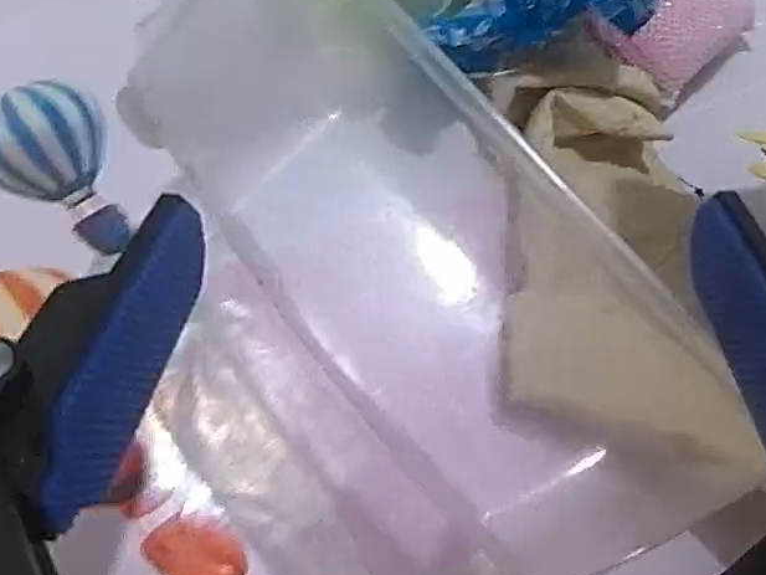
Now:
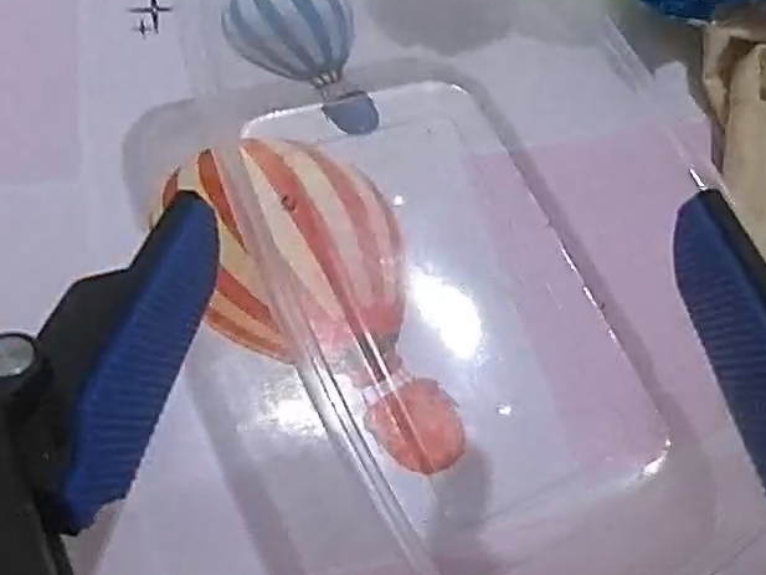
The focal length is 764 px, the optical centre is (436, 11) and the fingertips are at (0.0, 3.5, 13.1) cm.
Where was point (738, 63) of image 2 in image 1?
[529, 115]
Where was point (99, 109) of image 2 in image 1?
out of view
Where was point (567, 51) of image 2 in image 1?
[336, 128]
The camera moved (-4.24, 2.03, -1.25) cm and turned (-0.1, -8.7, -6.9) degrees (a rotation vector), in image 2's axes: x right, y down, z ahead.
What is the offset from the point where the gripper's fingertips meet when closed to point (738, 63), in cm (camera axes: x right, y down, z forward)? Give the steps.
Same point in image 1: (529, 115)
Lens distortion: too large to triangulate
Depth by eye ≈ 25.2 cm
Right of the camera ≈ 10.5 cm
Down from the camera ≈ 1.8 cm
Offset = (right, down, depth) - fingertips = (10.5, 1.8, 25.2) - (0.0, 3.5, 13.1) = (10.5, -1.7, 12.1) cm
Is that point where the fingertips would close? no
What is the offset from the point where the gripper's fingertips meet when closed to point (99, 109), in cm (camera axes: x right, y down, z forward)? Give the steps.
Same point in image 1: out of view, so can't triangulate
Depth by eye ≈ 17.9 cm
Right of the camera ≈ -8.5 cm
Down from the camera ≈ 2.5 cm
Offset = (right, down, depth) - fingertips = (-8.5, 2.5, 17.9) - (0.0, 3.5, 13.1) = (-8.5, -1.0, 4.8) cm
Is that point where the fingertips would close? no
